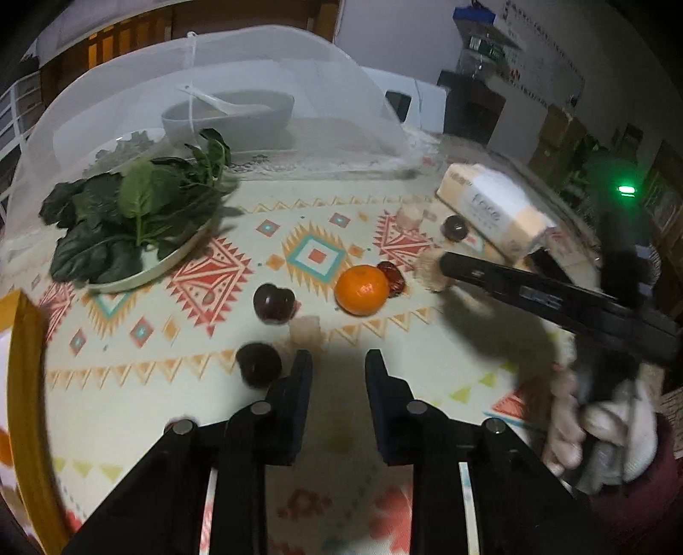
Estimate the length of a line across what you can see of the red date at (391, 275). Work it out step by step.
Real size ≈ 2.9 cm
Edge pixels: (385, 260), (399, 294)
Size in the image = √((399 − 385)² + (294 − 260)²) = 37 px
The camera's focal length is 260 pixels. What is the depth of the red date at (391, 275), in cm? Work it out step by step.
Depth = focal length × real size / size in the image = 260 × 2.9 / 37 = 20.4 cm
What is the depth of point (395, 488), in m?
0.118
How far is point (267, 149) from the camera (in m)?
0.266
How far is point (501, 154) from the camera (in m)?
0.614
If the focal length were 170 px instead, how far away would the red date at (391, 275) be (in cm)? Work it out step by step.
Depth = focal length × real size / size in the image = 170 × 2.9 / 37 = 13.3 cm
